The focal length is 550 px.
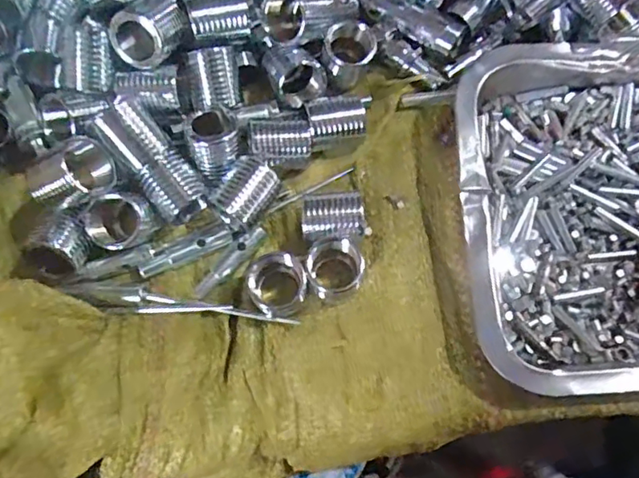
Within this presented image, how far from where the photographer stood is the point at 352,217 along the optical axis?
11.24 inches

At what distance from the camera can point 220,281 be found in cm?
29.3

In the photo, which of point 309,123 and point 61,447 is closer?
point 61,447

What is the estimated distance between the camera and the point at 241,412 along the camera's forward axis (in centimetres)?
27.2

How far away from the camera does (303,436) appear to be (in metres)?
0.278

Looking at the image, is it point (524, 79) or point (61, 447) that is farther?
point (524, 79)

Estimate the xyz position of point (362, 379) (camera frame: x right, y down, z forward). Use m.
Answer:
(0.022, 0.072, 0.277)

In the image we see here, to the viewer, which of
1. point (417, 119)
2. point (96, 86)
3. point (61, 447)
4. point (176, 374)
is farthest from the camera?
point (417, 119)

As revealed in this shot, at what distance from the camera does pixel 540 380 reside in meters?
0.257

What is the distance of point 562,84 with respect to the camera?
1.004ft

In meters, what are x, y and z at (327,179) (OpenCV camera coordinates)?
(0.004, -0.034, 0.314)

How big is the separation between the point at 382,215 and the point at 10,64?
0.220 metres

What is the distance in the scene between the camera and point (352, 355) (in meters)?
0.282

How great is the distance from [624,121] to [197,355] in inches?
10.34

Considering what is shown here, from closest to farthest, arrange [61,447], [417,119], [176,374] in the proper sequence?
[61,447] → [176,374] → [417,119]

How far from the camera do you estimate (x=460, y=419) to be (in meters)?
0.278

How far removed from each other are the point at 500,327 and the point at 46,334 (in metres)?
0.219

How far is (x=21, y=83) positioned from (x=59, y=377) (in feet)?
0.547

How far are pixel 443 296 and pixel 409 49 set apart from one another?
0.486ft

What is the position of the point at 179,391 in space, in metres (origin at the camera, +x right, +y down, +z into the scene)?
(-0.067, 0.074, 0.262)

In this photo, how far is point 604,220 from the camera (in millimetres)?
294

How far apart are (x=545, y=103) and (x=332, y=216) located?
0.141m

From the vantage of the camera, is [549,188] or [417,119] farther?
[417,119]
